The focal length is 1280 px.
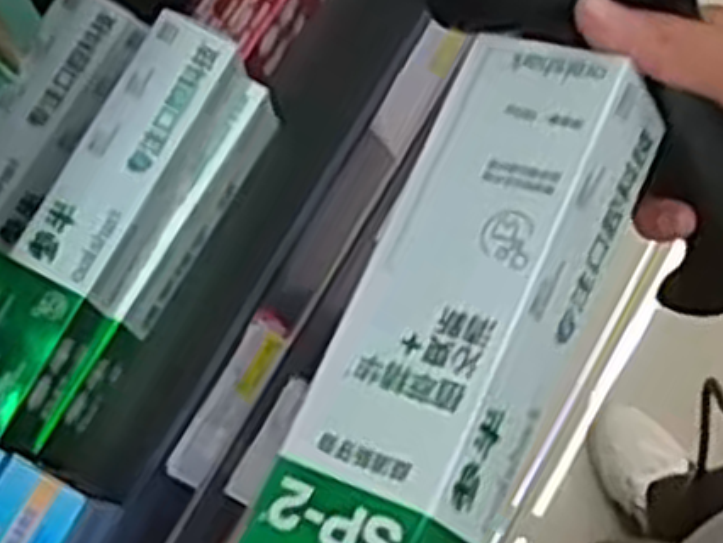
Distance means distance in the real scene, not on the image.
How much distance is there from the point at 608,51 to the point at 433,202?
2.71 inches

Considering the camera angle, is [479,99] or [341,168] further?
[341,168]

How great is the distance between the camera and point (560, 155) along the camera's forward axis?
14.73 inches

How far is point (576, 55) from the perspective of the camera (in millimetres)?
385

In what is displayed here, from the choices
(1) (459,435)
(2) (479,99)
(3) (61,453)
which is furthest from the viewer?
(3) (61,453)

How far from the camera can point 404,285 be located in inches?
15.05

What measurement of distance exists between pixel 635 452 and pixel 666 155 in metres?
1.02

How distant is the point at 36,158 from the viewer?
0.69m

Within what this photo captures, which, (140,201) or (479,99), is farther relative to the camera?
(140,201)

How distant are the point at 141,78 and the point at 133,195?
0.202 feet

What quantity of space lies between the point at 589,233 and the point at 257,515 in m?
0.13

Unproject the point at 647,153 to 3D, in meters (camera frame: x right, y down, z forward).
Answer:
(0.091, -0.037, 0.405)

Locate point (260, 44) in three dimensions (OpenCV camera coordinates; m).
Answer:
(-0.056, -0.125, 0.710)

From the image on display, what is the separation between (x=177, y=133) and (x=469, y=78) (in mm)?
263

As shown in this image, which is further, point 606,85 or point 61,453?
point 61,453

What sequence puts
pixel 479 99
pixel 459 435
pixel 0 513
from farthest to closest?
pixel 0 513
pixel 479 99
pixel 459 435

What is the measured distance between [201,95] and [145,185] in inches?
2.12

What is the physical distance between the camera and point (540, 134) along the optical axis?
380 millimetres

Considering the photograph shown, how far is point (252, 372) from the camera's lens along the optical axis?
28.06 inches

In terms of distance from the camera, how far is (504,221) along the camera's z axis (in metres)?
0.37

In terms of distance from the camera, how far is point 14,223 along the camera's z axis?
2.260 ft

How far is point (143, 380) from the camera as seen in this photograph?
0.71m

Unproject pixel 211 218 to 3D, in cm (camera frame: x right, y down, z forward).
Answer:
(-8.4, -3.0, 72.1)
